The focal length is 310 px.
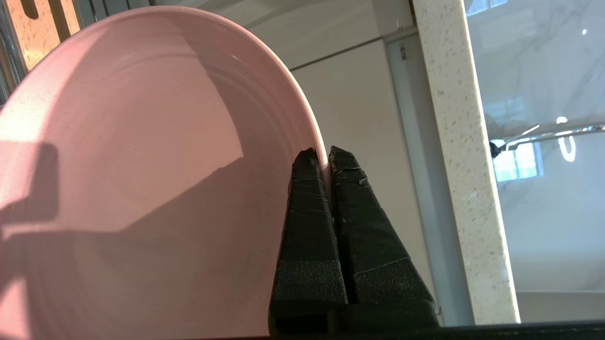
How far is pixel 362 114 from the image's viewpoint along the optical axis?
1.107ft

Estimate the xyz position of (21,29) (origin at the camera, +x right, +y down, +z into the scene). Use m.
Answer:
(-0.194, -0.101, 0.213)

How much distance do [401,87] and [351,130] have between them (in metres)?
0.07

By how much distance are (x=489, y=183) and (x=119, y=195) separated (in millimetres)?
294

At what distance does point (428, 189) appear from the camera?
0.32 meters

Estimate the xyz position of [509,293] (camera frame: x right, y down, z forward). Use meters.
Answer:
(0.192, 0.111, 0.282)

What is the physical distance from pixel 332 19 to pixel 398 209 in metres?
0.22

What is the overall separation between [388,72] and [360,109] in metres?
0.05

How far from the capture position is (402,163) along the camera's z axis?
32.8 cm

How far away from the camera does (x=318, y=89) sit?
0.36 meters

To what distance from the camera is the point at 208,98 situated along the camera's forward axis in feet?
0.57

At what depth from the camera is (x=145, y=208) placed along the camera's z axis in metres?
0.19

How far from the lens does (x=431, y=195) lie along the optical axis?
32.1 centimetres

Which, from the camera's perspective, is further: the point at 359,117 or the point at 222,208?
the point at 359,117

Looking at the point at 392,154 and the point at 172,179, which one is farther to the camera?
the point at 392,154

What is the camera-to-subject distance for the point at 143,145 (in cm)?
19.0
